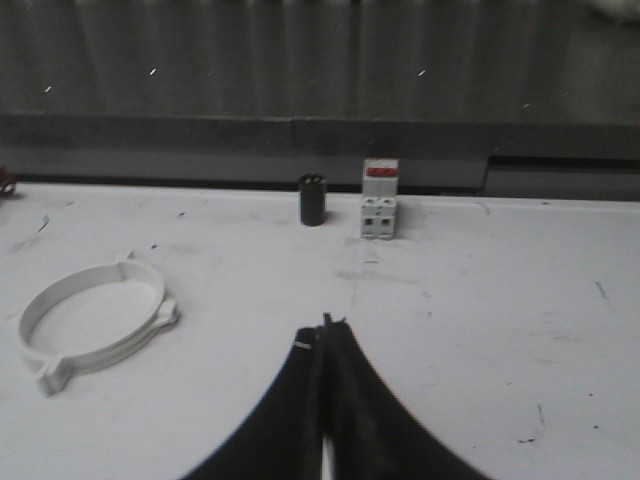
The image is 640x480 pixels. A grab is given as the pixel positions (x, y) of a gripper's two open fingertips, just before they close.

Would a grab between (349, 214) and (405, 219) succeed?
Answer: No

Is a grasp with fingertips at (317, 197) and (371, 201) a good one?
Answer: No

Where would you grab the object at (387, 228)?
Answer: [[353, 192], [406, 194]]

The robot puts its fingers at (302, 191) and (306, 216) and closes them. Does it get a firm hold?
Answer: Yes

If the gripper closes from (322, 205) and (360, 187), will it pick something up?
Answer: No

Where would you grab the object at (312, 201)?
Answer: [[292, 213], [331, 193]]

